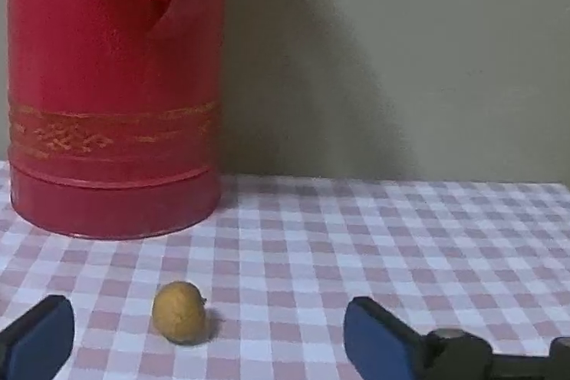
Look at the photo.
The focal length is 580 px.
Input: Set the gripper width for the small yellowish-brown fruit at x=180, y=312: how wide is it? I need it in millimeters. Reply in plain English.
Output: The true width of the small yellowish-brown fruit at x=180, y=312 is 24 mm.
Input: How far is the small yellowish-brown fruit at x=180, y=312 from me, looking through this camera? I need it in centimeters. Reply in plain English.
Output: The small yellowish-brown fruit at x=180, y=312 has a depth from the camera of 24.9 cm.
